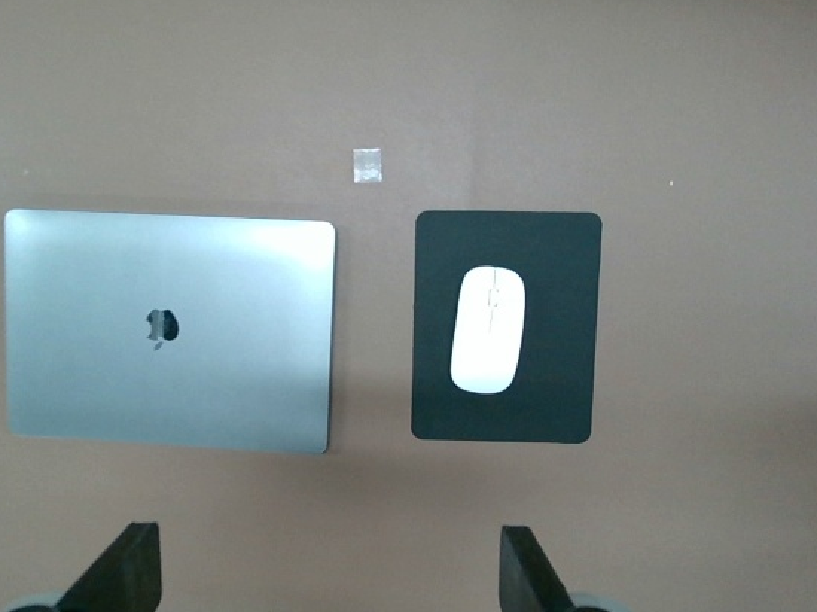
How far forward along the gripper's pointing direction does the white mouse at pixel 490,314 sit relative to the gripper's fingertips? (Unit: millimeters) 357mm forward.
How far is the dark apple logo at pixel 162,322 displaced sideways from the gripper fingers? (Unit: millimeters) Looks like 177mm to the left.
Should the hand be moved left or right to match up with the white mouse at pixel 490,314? Right.
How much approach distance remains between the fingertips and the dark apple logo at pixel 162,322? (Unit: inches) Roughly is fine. Roughly 14in ahead of the tips.
